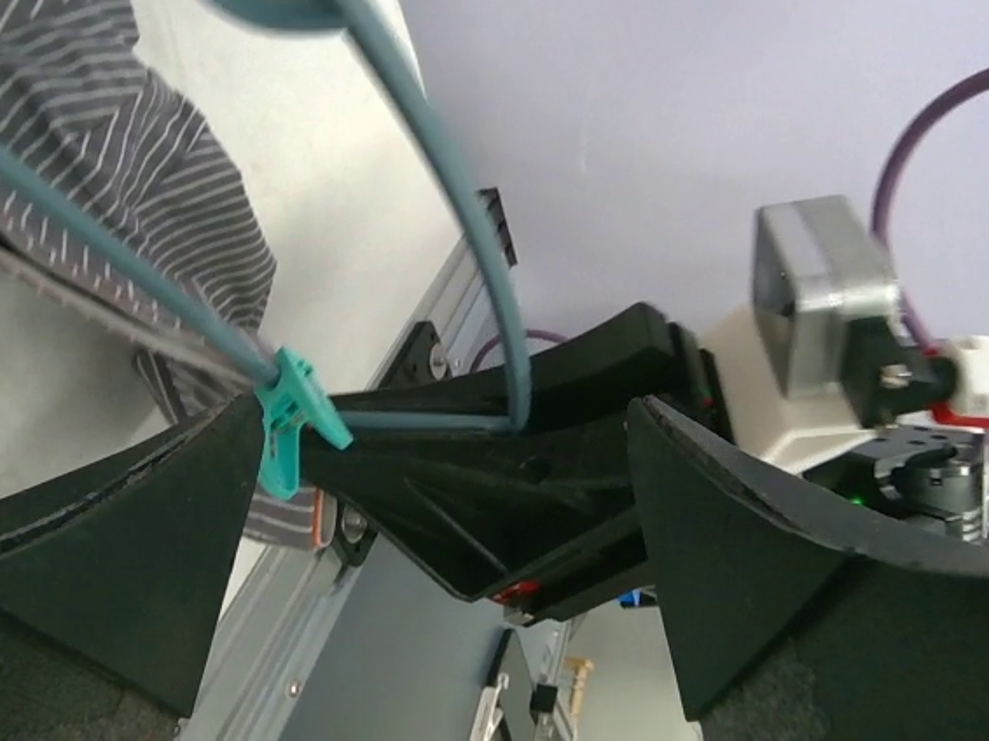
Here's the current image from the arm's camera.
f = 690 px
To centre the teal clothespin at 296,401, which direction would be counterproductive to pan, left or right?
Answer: Right.
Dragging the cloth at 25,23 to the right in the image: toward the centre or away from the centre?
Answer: Toward the centre.
